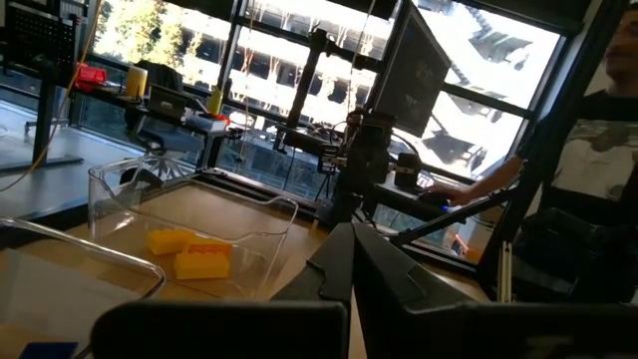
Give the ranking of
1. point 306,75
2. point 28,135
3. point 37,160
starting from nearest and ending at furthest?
point 306,75 → point 37,160 → point 28,135

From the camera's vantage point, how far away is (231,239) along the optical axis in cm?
55.1

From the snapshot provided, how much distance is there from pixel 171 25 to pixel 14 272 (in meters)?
3.81

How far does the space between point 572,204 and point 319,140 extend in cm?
80.6

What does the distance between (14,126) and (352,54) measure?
12.036ft

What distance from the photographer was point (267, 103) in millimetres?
3552

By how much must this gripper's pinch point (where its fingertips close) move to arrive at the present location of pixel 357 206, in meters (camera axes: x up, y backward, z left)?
(-0.039, -0.655, -0.073)

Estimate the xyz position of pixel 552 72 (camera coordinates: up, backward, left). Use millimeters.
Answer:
(1081, -3129, -2263)

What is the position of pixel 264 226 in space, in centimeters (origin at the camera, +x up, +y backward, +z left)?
(-9.2, -66.9, 11.9)

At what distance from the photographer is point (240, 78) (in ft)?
11.59

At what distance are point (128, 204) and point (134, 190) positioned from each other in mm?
29

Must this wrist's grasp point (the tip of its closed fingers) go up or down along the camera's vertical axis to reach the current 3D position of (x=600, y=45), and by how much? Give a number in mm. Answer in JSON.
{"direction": "up", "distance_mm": 291}

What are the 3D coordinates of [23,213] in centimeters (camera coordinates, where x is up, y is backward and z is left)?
(-19.2, -194.9, 182.5)

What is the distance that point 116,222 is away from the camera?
49.4cm

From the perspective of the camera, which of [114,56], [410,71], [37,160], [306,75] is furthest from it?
[114,56]

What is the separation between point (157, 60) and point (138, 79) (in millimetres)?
1613

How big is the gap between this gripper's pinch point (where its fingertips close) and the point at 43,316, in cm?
36.2

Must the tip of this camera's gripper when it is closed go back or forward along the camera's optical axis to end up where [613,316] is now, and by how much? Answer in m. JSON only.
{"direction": "back", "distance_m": 0.075}

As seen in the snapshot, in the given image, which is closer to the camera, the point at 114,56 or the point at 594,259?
the point at 594,259

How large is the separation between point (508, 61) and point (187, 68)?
11.050 ft

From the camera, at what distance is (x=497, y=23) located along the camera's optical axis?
10.354ft

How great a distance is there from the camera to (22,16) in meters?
1.90

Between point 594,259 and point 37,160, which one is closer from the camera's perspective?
point 594,259

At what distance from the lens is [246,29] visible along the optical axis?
135.59 inches

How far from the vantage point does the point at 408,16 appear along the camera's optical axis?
966 mm

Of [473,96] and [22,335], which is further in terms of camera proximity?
[473,96]

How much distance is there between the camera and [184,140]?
2.85 m
